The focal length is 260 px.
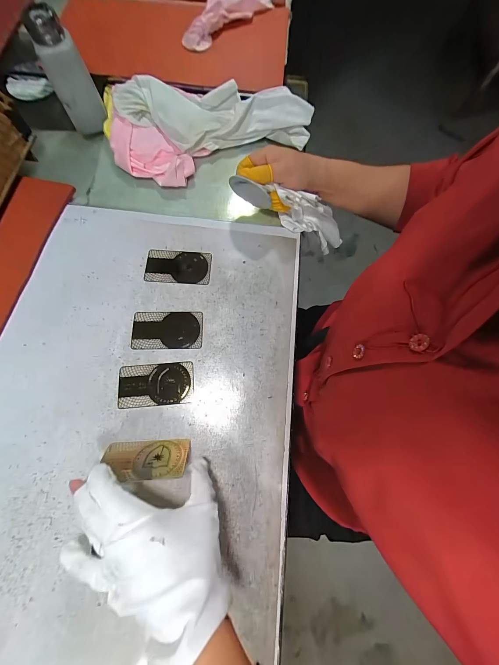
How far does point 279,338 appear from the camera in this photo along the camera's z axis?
0.33 meters

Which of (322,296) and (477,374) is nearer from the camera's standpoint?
(477,374)

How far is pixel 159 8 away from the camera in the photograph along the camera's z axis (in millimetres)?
523

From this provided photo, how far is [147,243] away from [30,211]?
0.717 feet

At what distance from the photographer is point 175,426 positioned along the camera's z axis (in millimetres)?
297

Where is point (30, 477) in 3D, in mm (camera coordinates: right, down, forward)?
(-230, 153, 278)

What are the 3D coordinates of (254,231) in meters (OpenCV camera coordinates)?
(0.008, -0.144, 0.377)

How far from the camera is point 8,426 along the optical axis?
0.29 m

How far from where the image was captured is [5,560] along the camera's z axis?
0.836ft

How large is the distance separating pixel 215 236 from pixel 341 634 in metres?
1.26

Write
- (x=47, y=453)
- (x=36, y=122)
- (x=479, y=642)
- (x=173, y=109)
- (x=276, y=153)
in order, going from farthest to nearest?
(x=36, y=122) > (x=173, y=109) > (x=276, y=153) > (x=47, y=453) > (x=479, y=642)

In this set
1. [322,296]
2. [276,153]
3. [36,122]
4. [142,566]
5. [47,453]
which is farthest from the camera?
[322,296]

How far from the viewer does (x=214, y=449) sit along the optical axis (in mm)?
290

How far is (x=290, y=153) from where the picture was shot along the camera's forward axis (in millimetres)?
334

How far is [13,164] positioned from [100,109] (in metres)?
0.15

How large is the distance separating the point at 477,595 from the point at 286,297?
0.28m

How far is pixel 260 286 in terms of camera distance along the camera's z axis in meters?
0.35

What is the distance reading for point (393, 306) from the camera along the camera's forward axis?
195mm

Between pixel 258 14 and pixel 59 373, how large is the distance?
67.0cm

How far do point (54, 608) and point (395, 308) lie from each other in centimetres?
40.2

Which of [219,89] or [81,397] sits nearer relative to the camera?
[81,397]

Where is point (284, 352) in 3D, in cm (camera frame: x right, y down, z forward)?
(4.4, 2.5, 32.6)

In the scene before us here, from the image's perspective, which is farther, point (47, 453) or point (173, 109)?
point (173, 109)
